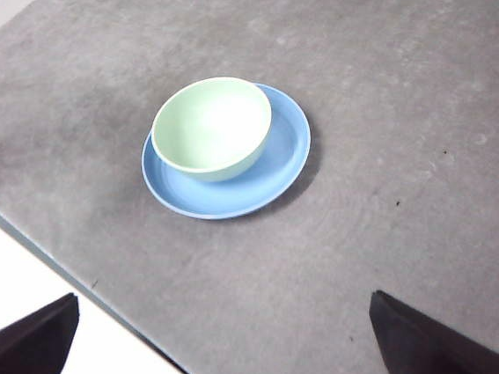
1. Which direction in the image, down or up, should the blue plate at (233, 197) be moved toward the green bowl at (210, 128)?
Up.
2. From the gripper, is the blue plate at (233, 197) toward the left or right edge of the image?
Right.
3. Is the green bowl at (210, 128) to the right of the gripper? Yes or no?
No.
